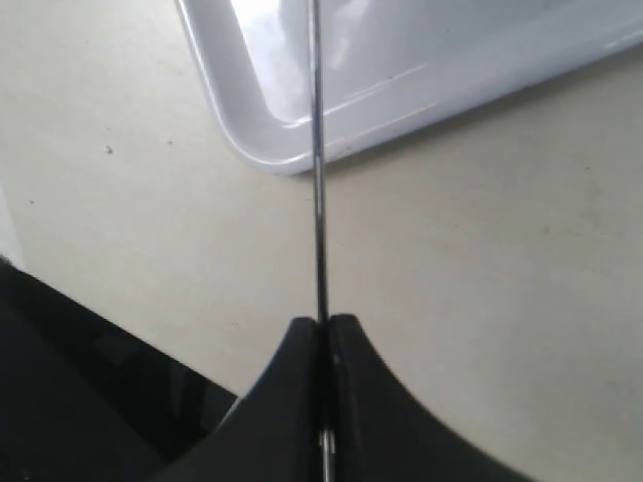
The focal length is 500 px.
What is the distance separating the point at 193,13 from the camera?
19.7 cm

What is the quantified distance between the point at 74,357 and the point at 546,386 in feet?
0.896

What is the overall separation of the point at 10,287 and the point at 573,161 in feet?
0.986

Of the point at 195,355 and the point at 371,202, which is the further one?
the point at 195,355

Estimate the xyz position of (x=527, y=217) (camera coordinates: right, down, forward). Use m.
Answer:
(0.065, -0.007, 0.161)

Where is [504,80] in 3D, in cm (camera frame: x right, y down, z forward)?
(5.4, -4.8, 15.0)

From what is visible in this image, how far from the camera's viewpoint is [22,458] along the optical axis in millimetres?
356

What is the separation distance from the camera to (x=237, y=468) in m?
0.063

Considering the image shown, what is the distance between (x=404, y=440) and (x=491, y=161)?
11.6cm

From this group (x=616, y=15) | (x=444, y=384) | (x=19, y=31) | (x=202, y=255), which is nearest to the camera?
(x=616, y=15)

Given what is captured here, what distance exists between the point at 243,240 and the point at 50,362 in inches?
7.18

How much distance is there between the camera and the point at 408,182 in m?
0.177

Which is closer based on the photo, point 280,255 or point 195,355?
point 280,255

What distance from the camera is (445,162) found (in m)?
0.170

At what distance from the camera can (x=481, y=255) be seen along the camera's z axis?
0.170 meters

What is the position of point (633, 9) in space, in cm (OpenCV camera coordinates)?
(8.4, -6.3, 13.5)

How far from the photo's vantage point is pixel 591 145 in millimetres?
149

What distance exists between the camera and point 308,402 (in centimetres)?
8.1

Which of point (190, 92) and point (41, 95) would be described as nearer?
point (190, 92)

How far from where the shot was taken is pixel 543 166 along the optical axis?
156mm

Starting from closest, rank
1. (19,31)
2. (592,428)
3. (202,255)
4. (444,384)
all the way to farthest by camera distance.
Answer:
(592,428)
(444,384)
(202,255)
(19,31)

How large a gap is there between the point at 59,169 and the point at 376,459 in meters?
0.256

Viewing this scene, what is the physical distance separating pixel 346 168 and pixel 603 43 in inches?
3.49
